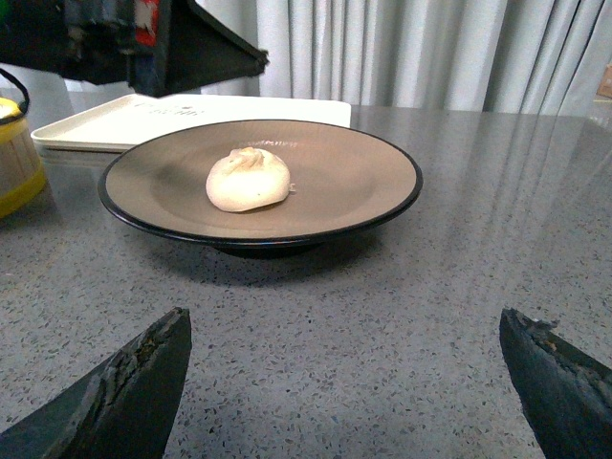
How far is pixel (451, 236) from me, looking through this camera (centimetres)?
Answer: Depth: 28.6 centimetres.
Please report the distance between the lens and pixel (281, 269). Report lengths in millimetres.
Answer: Roughly 245 millimetres.
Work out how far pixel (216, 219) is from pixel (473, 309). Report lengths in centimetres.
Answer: That's roughly 17.0 centimetres.
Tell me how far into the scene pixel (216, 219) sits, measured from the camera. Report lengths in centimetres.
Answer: Close to 25.8 centimetres.
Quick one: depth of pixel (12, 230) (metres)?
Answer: Close to 0.286 metres.
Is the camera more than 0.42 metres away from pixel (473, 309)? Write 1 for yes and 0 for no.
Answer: 0
